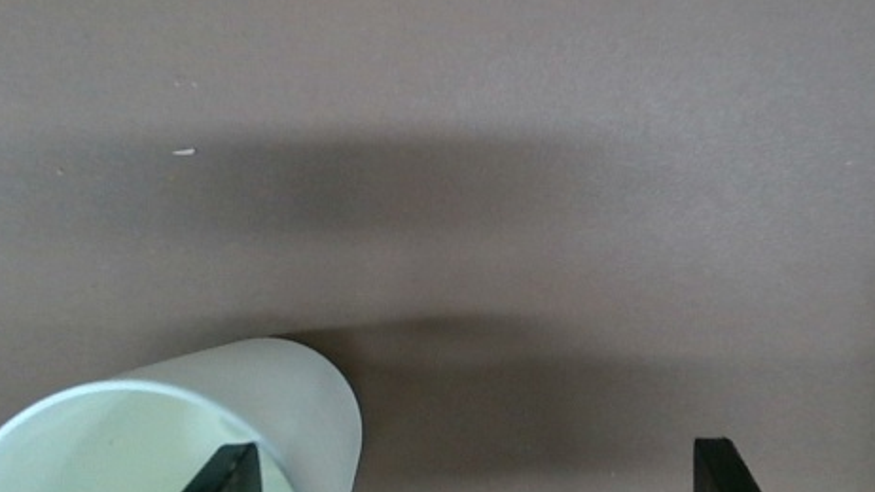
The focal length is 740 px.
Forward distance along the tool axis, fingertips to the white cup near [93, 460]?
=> 17 mm
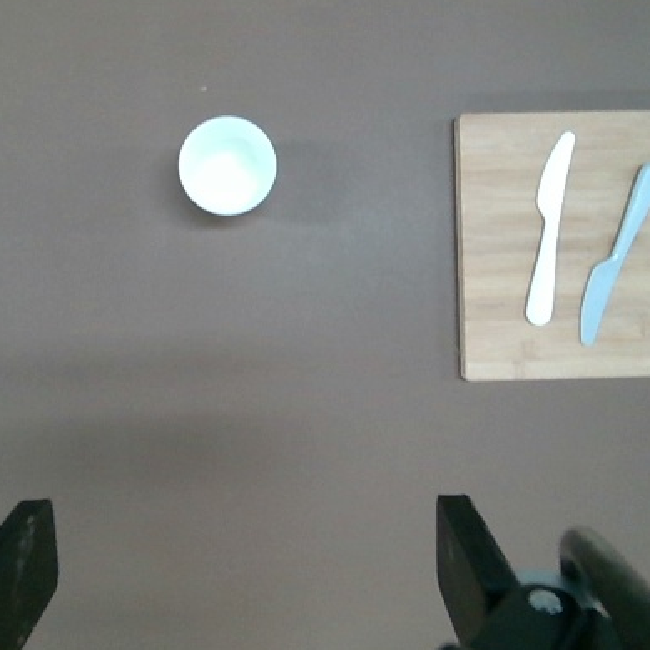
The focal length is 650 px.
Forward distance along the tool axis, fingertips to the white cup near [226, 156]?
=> 397 mm
